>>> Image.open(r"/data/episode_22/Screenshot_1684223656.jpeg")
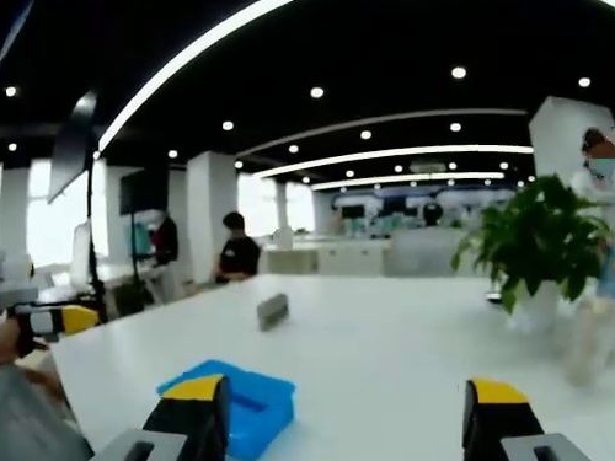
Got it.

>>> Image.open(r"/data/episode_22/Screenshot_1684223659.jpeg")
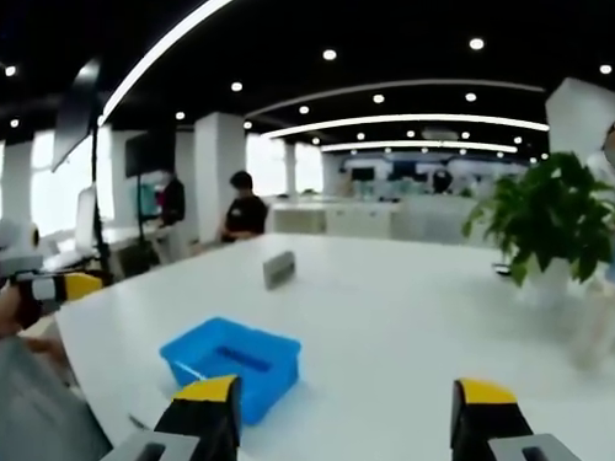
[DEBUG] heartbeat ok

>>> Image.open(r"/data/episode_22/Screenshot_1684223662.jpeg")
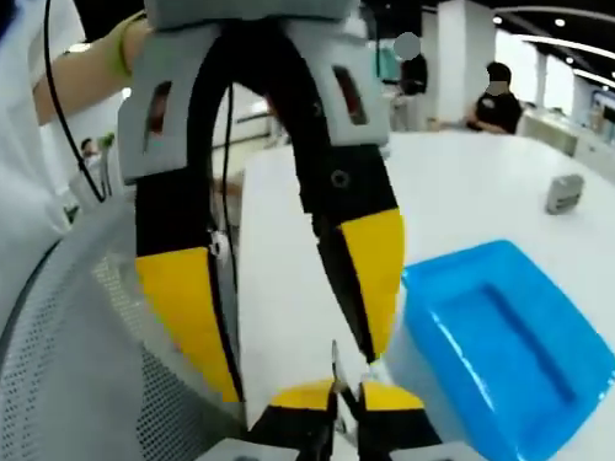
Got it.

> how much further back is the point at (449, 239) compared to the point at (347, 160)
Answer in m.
The gap is 0.21 m.
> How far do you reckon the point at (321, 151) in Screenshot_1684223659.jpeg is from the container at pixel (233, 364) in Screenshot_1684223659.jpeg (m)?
Somewhere around 5.55 m.
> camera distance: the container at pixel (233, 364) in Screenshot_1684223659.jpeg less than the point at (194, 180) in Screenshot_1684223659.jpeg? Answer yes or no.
yes
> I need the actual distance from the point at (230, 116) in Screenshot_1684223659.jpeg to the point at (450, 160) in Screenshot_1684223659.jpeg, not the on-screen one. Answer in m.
Around 4.14 m, point to point.
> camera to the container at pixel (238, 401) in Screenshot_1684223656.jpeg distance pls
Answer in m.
That's 0.32 m.
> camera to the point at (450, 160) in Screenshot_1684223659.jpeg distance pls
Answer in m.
4.47 m, roughly.
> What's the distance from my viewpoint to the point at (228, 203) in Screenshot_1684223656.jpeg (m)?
It's about 4.28 m away.
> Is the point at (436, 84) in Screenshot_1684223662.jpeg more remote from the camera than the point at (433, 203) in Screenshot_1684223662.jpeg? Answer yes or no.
yes
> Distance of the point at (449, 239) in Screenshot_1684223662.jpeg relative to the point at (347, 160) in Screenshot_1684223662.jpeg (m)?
About 0.27 m, straight-line.
